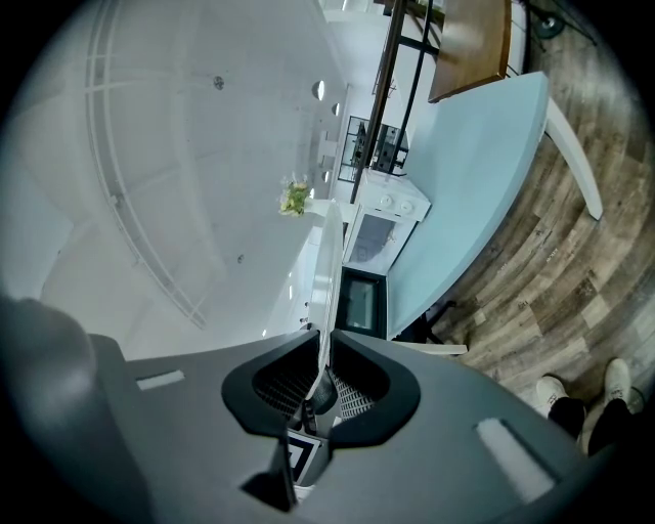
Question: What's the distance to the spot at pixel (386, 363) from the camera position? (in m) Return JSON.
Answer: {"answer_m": 0.06}

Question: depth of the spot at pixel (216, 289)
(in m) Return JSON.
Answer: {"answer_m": 2.95}

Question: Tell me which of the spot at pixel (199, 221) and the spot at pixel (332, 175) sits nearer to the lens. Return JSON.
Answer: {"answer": "spot at pixel (199, 221)"}

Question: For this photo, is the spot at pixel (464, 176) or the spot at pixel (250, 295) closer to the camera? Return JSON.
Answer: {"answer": "spot at pixel (464, 176)"}

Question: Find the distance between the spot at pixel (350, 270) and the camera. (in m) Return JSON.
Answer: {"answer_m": 0.72}

